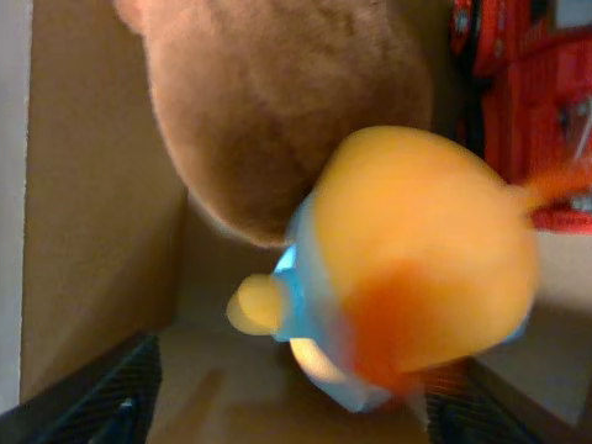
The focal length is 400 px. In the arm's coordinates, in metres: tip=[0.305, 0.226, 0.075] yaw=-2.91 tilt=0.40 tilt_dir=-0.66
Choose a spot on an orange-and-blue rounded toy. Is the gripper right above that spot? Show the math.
Orange-and-blue rounded toy: pixel (413, 258)
Going straight down, the gripper lands at: (334, 280)
Offset right in the image ≈ 0.028 m
Offset up in the image ≈ 0.030 m
Image right, in the arm's axes = (cos(yaw), sin(yaw)) = (cos(-2.91), sin(-2.91)) = (-0.973, -0.230)
Image up, in the arm's axes = (-sin(yaw), cos(yaw)) = (0.230, -0.973)
Move = offset right × image right + offset up × image up = 0.028 × (-0.973, -0.230) + 0.030 × (0.230, -0.973) = (-0.020, -0.036) m
Goal = tip + move = (0.305, 0.226) + (-0.020, -0.036) = (0.285, 0.190) m
Distance to move = √((-0.020)² + (-0.036)²) = 0.041 m
Lined up (within 0.02 m)? 0.041 ≥ 0.02, so no
